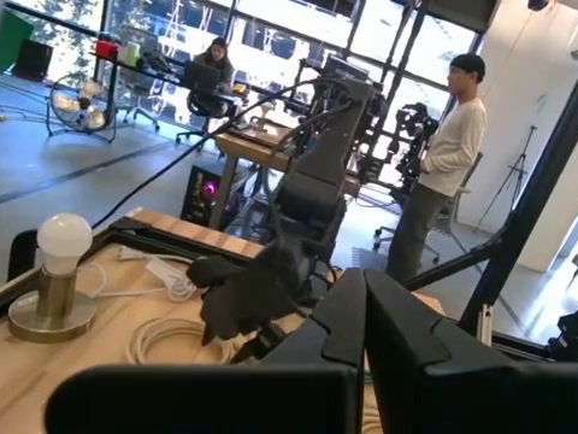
Would you say the point at 114,124 is behind the point at 346,99, depth-wise, from the camera's view?
a. Yes b. No
a

Would you say the point at 381,335 is behind the point at 123,86, depth-wise, from the camera's view?
a. Yes b. No
b

Would you say the point at 148,58 is behind the point at 417,200, depth-wise, from the camera's view?
a. No b. Yes
b

In three-dimensional space, how far apart are the point at 346,99 and the point at 381,335?
a. 0.49 meters b. 1.02 meters c. 0.24 meters
a

If I'm looking through this camera, how far away is the point at 499,63?
a. 4.07 meters b. 8.68 meters
a

Next, the distance between the point at 417,200 and the point at 114,124.
a. 3.66 meters b. 5.18 meters
a

